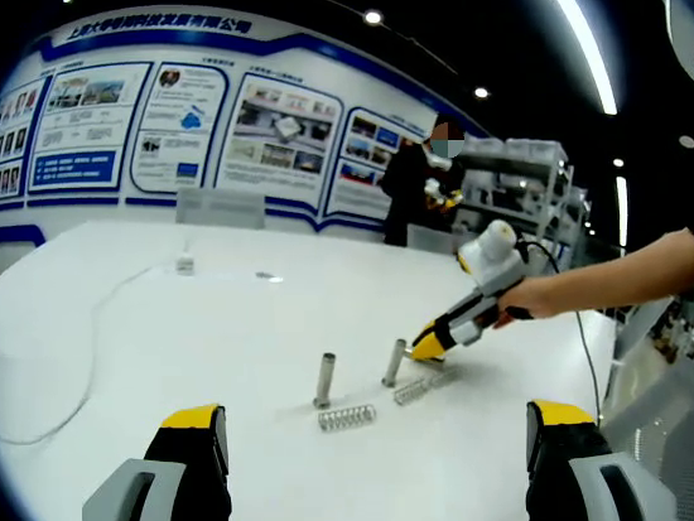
<question>What depth does the camera see the pins at pixel (328, 379) at, in cm? Round it.</question>
<answer>~22 cm</answer>
<question>Please tell me the depth of point (170, 273) as seen from the camera. Use cm. Round it.</question>
<answer>~44 cm</answer>
<question>Distance between point (353, 317) and the pins at pixel (328, 379) please
Use cm. Round it.</question>
<answer>~23 cm</answer>
<question>How far away does point (290, 454) sit from the point where this was shot, in cm? Round it.</question>
<answer>~16 cm</answer>
<question>which one closer to camera, point (341, 129) or point (353, 317)?</question>
<answer>Point (353, 317)</answer>
